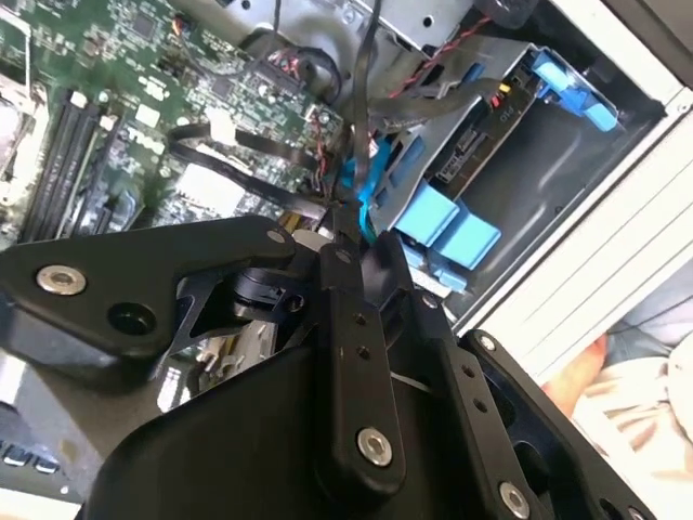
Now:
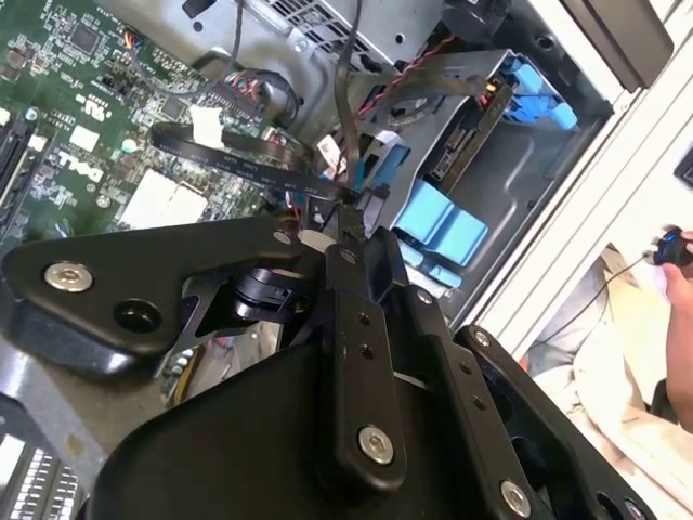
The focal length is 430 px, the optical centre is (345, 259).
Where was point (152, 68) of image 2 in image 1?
[202, 50]
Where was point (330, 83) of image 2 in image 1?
[380, 55]
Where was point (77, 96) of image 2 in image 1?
[140, 79]
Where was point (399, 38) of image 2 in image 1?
[427, 21]
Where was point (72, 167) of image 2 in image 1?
[138, 141]
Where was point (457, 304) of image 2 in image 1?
[463, 307]
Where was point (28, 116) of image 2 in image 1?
[101, 98]
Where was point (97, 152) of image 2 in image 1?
[159, 128]
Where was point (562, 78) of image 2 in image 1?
[598, 75]
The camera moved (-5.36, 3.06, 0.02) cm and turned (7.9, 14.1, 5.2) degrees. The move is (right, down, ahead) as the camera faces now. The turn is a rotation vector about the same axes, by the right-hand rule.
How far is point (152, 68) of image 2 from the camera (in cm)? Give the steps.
Same point in image 1: (202, 50)
Lens distortion: small
With the camera's turn undone = (202, 50) rotated by (-7.9, -14.1, -5.2) degrees = (66, 118)
Disparity in x = 66 - 152 = -86 px
Pixels from centre = 66 - 345 = -279 px
Depth = (focal length · move right - pixels from centre · move ahead) / disparity = (430 · (-5.36) - (-279) · 0.02) / (-86) = (-2304.8 - (-5.58)) / (-86) = -2299.22 / (-86) = 26.7 cm
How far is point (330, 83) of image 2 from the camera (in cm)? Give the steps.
Same point in image 1: (380, 55)
Lens distortion: small
With the camera's turn undone = (380, 55) rotated by (-7.9, -14.1, -5.2) degrees = (259, 124)
Disparity in x = 259 - 330 = -71 px
Pixels from centre = 259 - 345 = -86 px
Depth = (focal length · move right - pixels from centre · move ahead) / disparity = (430 · (-5.36) - (-86) · 0.02) / (-71) = (-2304.8 - (-1.72)) / (-71) = -2303.08 / (-71) = 32.4 cm
